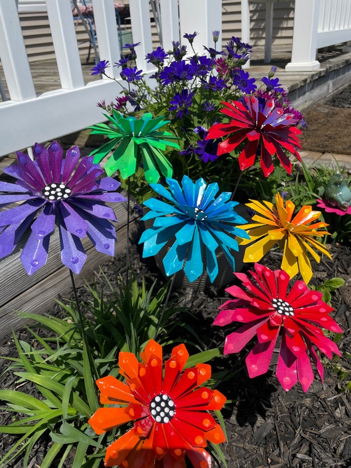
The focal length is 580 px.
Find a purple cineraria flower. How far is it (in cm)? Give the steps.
Pixel: (177, 72)
Edge pixels: (159, 77), (193, 68)
Apparent size = sqrt((193 - 159)**2 + (77 - 68)**2) = 35 px
True size ~ 6.7 cm
Distance = focal length * true size / apparent size = 580 * 6.7 / 35 = 111.0 cm
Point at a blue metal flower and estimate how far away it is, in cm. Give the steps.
Pixel: (192, 227)
Edge pixels: (151, 186), (234, 268)
Apparent size = sqrt((234 - 151)**2 + (268 - 186)**2) = 117 px
True size ~ 14.8 cm
Distance = focal length * true size / apparent size = 580 * 14.8 / 117 = 73.4 cm
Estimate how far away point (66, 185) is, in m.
0.697
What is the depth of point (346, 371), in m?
1.046
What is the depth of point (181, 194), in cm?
75.9
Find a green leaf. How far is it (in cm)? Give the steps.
Pixel: (89, 380)
Edge pixels: (84, 343), (94, 412)
Apparent size = sqrt((94 - 84)**2 + (412 - 343)**2) = 70 px
True size ~ 10.2 cm
Distance = focal length * true size / apparent size = 580 * 10.2 / 70 = 84.5 cm
